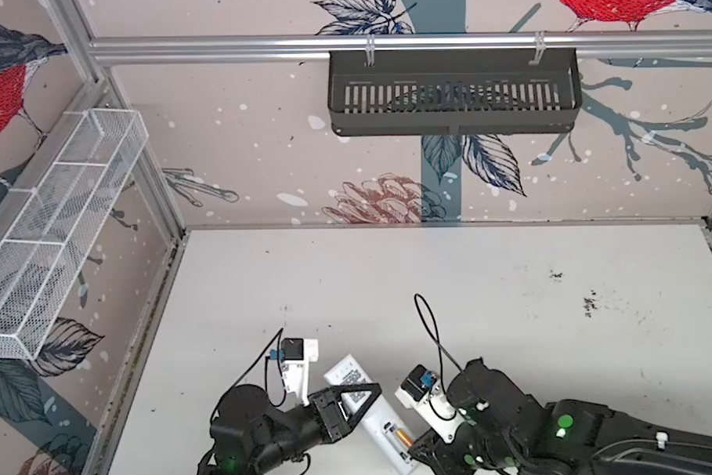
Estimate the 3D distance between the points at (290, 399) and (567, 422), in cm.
36.6
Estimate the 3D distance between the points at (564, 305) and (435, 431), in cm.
51.4
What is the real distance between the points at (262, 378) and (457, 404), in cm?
30.6
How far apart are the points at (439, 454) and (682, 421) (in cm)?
49.9
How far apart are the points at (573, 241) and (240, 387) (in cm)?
80.0
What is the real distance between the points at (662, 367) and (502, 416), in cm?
56.0
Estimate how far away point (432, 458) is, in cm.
66.9
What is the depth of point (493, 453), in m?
0.641
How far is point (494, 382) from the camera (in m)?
0.591
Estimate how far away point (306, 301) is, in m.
1.118
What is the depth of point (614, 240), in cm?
123.2
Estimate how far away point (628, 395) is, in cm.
98.1
